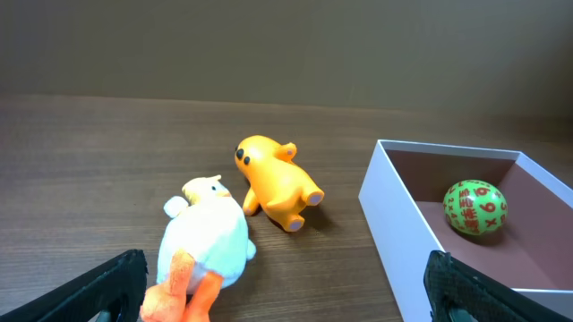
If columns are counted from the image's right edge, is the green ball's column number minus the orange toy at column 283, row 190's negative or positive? negative
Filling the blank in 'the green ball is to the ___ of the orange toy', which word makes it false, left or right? left
